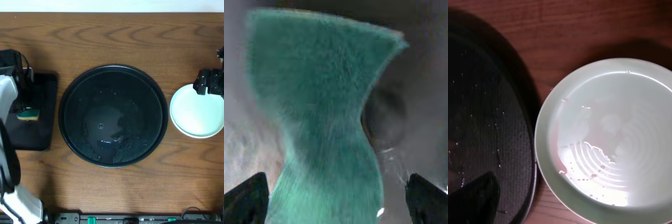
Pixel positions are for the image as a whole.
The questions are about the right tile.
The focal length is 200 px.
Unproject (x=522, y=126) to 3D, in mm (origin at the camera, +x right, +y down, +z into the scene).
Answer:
(-47, 19, 270)

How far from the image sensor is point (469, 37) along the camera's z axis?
27.3 centimetres

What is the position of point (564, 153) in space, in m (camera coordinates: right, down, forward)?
(0.006, 0.050, 0.248)

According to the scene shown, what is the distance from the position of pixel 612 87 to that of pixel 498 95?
0.500ft

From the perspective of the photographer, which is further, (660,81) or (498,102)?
(498,102)

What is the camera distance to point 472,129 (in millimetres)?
303

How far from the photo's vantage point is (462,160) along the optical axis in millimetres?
319

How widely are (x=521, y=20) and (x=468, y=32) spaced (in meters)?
0.071

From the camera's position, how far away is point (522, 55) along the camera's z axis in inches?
10.34

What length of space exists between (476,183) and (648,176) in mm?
192

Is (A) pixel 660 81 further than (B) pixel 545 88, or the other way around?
(B) pixel 545 88

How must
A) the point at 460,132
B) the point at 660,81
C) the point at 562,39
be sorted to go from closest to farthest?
the point at 660,81 < the point at 562,39 < the point at 460,132

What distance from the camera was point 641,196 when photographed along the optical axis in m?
0.221

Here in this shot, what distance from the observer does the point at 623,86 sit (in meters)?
0.207

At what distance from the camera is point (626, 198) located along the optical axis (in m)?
0.228

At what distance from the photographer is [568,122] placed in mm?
239

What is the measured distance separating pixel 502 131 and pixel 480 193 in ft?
0.683
